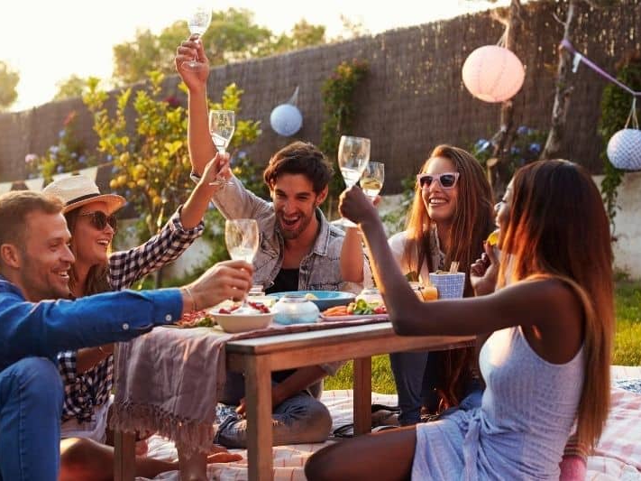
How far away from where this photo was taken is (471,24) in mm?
9621

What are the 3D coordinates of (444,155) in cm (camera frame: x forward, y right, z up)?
(416, 57, 39)

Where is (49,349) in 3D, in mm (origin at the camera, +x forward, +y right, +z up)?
(2506, -748, -301)

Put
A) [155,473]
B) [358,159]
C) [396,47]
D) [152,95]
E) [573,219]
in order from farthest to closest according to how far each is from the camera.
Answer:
[152,95], [396,47], [155,473], [358,159], [573,219]

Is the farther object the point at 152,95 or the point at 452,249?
the point at 152,95

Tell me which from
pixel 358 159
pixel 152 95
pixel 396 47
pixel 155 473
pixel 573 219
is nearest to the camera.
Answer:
pixel 573 219

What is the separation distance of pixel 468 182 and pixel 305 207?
765 millimetres

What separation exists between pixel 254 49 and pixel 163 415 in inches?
1169

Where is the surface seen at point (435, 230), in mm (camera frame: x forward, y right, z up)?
(4168, 527, 45)

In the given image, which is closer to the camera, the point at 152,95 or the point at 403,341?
the point at 403,341

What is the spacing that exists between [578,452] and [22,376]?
1.63m

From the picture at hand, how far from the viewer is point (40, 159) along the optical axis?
14.3m

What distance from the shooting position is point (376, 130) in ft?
34.2

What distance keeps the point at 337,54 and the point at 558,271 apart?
868 cm

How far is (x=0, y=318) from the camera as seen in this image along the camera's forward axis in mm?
2494

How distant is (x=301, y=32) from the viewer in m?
28.3

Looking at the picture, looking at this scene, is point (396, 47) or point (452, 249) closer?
point (452, 249)

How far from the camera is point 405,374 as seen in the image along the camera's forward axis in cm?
400

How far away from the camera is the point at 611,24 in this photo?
881 centimetres

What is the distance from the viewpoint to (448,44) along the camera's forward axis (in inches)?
388

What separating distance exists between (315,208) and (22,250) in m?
1.88

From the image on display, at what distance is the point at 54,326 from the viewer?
2.46m

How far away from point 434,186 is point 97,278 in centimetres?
152
